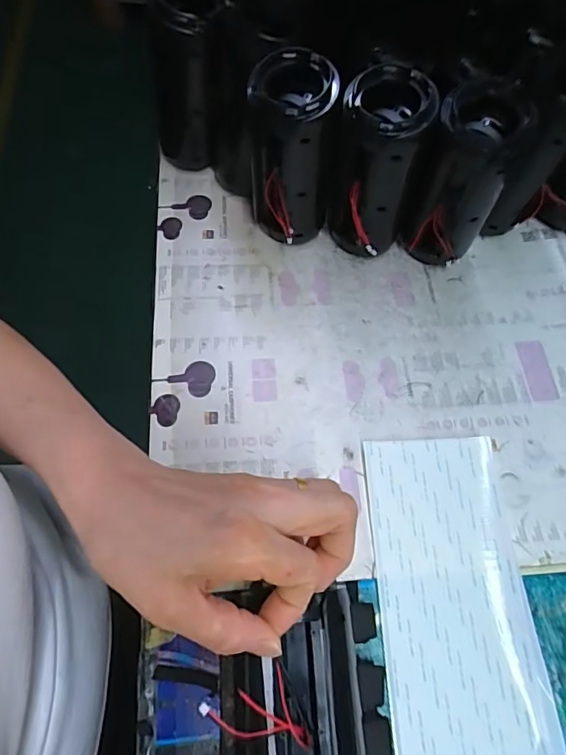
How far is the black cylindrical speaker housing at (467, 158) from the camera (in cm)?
39.0
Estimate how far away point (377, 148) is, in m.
0.358
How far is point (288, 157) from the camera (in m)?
0.360
